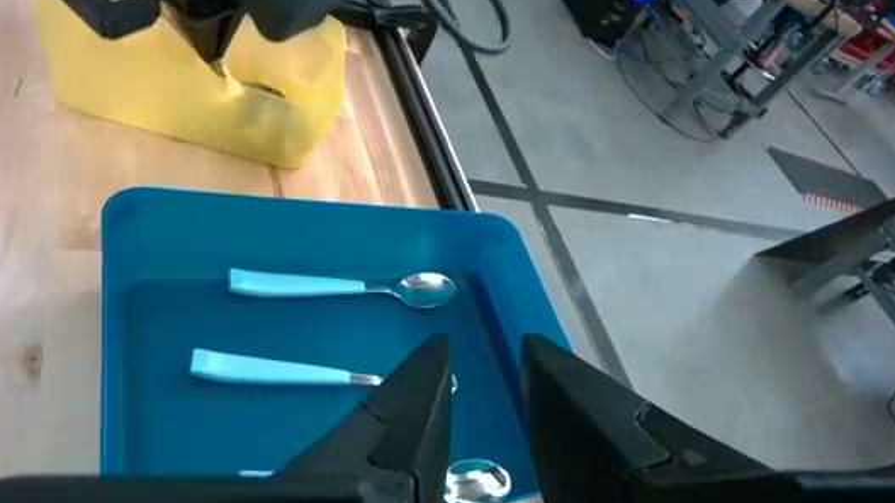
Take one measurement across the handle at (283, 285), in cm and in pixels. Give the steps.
Physical span ~ 8.5 cm
Opposite edges: (230, 281), (362, 293)
Span in pixels = sqrt((362 - 230)**2 + (293 - 281)**2) = 133 px
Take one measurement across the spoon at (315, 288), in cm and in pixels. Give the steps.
Physical span ~ 15.1 cm
Opposite edges: (229, 287), (453, 291)
Span in pixels = sqrt((453 - 229)**2 + (291 - 287)**2) = 224 px
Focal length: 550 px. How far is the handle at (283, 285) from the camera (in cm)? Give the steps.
Depth = focal length * physical span / span in pixels = 550 * 8.5 / 133 = 35.2 cm
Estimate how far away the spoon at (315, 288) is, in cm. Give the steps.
Depth = focal length * physical span / span in pixels = 550 * 15.1 / 224 = 37.1 cm
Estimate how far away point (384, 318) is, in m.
0.377
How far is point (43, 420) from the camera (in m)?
0.256
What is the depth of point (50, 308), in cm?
28.5
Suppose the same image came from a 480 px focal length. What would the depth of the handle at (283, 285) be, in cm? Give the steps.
Depth = focal length * physical span / span in pixels = 480 * 8.5 / 133 = 30.7 cm
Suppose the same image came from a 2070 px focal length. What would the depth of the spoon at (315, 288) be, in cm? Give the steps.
Depth = focal length * physical span / span in pixels = 2070 * 15.1 / 224 = 139.5 cm
